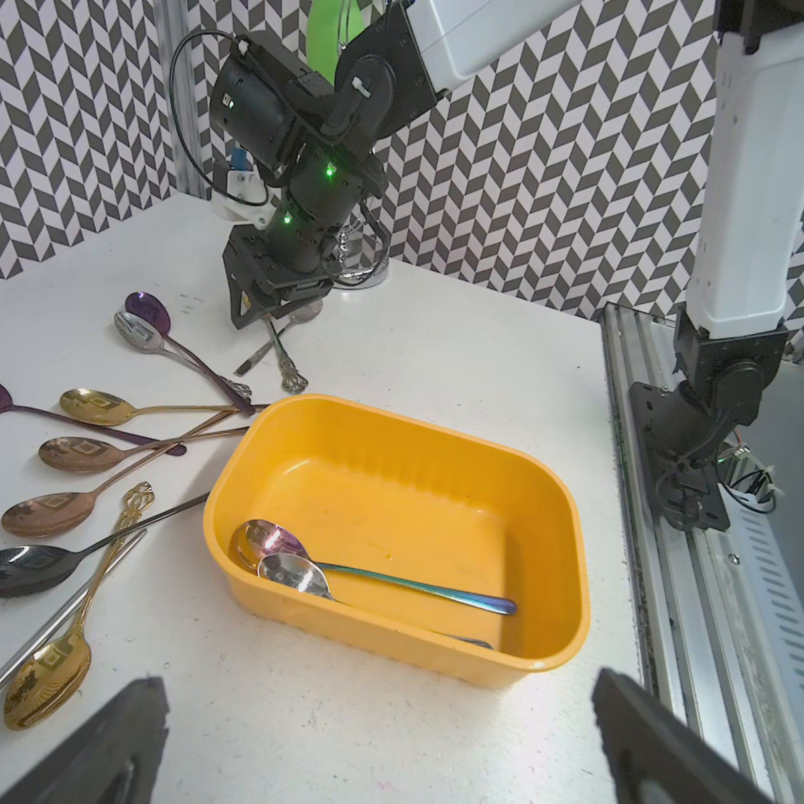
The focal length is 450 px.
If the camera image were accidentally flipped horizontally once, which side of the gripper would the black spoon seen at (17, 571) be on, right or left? right
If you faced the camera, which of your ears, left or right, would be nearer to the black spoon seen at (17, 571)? right
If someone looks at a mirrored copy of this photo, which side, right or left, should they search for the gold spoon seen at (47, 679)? right
